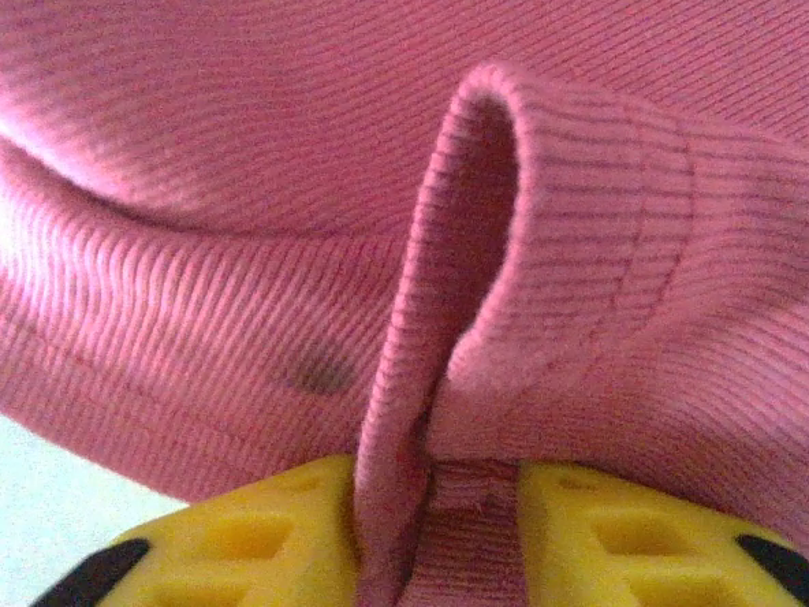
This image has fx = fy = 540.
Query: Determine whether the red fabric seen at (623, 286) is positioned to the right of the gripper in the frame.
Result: yes
